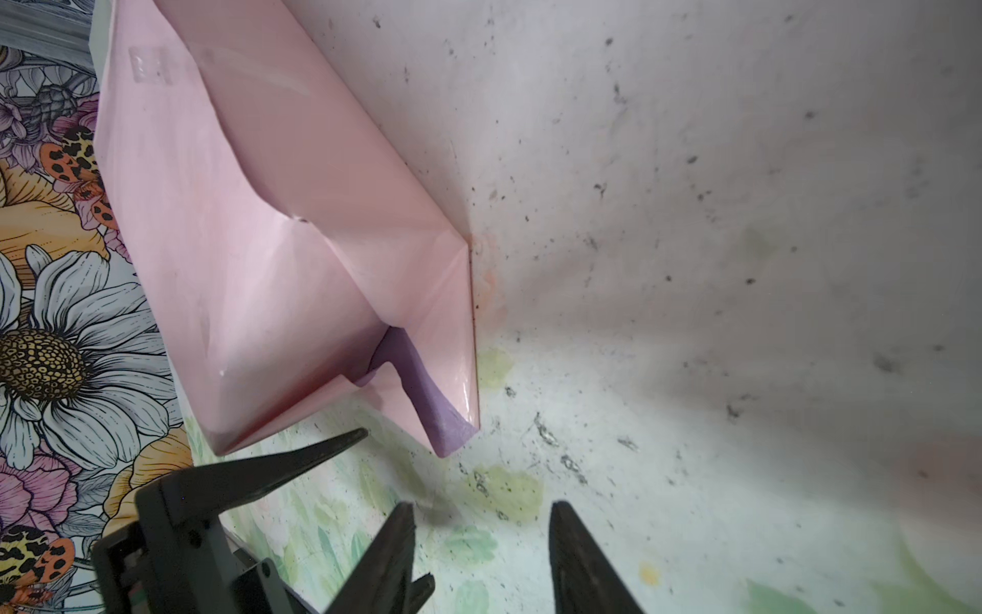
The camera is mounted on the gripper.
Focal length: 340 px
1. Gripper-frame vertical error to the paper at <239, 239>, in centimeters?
Go 5.9 centimeters up.
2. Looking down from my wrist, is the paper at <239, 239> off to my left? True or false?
True
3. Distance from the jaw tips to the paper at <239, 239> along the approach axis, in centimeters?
The paper at <239, 239>: 5.6 centimeters.
